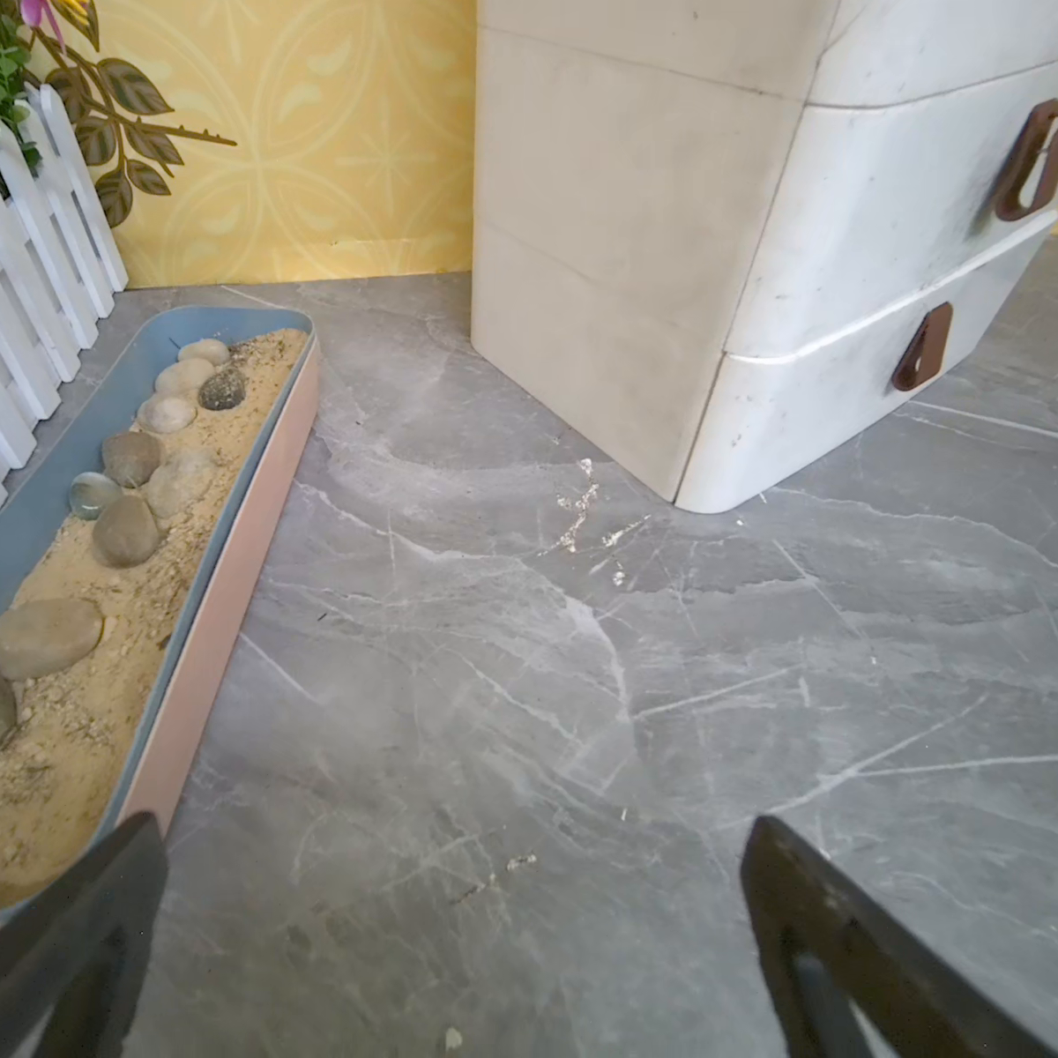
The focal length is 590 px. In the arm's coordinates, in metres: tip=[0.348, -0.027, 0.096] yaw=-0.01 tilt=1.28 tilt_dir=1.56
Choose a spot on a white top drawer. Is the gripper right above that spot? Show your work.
White top drawer: at (882, 214)
Going straight down, the gripper lands at: (441, 980)
Offset right in the picture ~ 0.151 m
Offset up in the picture ~ 0.181 m
Picture right, in the arm's axes = (cos(yaw), sin(yaw)) = (cos(-0.01), sin(-0.01)) = (1.000, -0.010)
Picture up, in the arm's axes = (-sin(yaw), cos(yaw)) = (0.010, 1.000)
Move = offset right * picture right + offset up * picture up = 0.151 * (1.000, -0.010) + 0.181 * (0.010, 1.000) = (0.153, 0.179) m
Goal = tip + move = (0.348, -0.027) + (0.153, 0.179) = (0.501, 0.152) m
Length of the move = sqrt(0.153**2 + 0.179**2) = 0.235 m
Lined up (within 0.02 m)? 0.235 >= 0.02, so no
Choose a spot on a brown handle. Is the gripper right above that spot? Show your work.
Brown handle: at (1017, 167)
Going straight down, the gripper lands at: (441, 980)
Offset right in the picture ~ 0.226 m
Offset up in the picture ~ 0.221 m
Picture right, in the arm's axes = (cos(yaw), sin(yaw)) = (cos(-0.01), sin(-0.01)) = (1.000, -0.010)
Picture up, in the arm's axes = (-sin(yaw), cos(yaw)) = (0.010, 1.000)
Move = offset right * picture right + offset up * picture up = 0.226 * (1.000, -0.010) + 0.221 * (0.010, 1.000) = (0.228, 0.219) m
Goal = tip + move = (0.348, -0.027) + (0.228, 0.219) = (0.576, 0.192) m
Length of the move = sqrt(0.228**2 + 0.219**2) = 0.316 m
Lined up (within 0.02 m)? 0.316 >= 0.02, so no
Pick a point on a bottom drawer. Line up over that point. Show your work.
Bottom drawer: at (788, 406)
Going straight down, the gripper lands at: (441, 980)
Offset right in the picture ~ 0.144 m
Offset up in the picture ~ 0.173 m
Picture right, in the arm's axes = (cos(yaw), sin(yaw)) = (cos(-0.01), sin(-0.01)) = (1.000, -0.010)
Picture up, in the arm's axes = (-sin(yaw), cos(yaw)) = (0.010, 1.000)
Move = offset right * picture right + offset up * picture up = 0.144 * (1.000, -0.010) + 0.173 * (0.010, 1.000) = (0.146, 0.172) m
Goal = tip + move = (0.348, -0.027) + (0.146, 0.172) = (0.494, 0.145) m
Length of the move = sqrt(0.146**2 + 0.172**2) = 0.226 m
Lined up before the move (within 0.02 m)? 0.226 >= 0.02, so no
